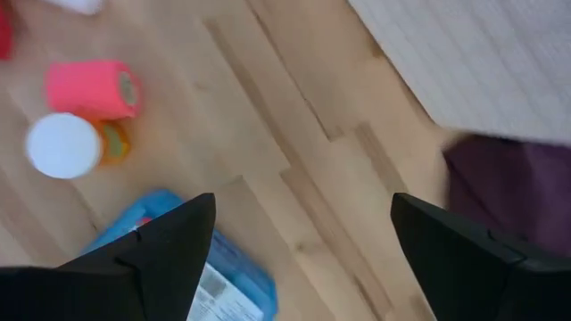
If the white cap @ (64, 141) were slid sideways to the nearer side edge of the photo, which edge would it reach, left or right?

Left

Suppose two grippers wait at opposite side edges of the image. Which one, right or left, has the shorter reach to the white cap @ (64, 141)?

Left

